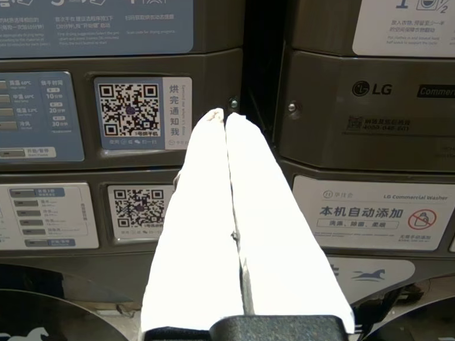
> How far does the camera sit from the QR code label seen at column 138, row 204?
18.8 in
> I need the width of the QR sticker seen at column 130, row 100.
2.4 in
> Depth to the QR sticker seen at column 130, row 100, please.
16.0 in
